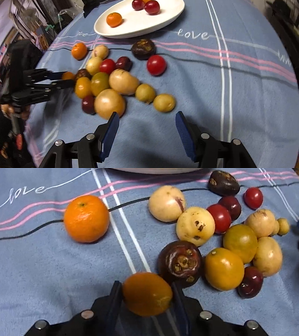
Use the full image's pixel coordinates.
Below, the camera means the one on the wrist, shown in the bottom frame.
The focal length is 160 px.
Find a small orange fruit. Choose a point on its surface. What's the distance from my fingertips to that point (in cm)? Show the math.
Where the fingertips would meet: pixel (145, 285), depth ≈ 13.1 cm
Small orange fruit: pixel (147, 293), depth ≈ 10.4 cm
Forward = object depth - fingertip depth = 10.4 - 13.1 = -2.7 cm
Right of the fingertips ≈ 0.1 cm
Down from the fingertips ≈ -0.1 cm
Total distance = √(forward² + right² + down²) = √((-2.7)² + 0.1² + (-0.1)²) = 2.7 cm
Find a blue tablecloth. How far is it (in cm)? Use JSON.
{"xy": [15, 286], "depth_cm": 12.0}
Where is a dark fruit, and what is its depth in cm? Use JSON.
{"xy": [180, 264], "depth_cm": 13.2}
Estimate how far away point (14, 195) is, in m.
0.17
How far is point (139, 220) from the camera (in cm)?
17.1
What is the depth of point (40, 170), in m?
0.20
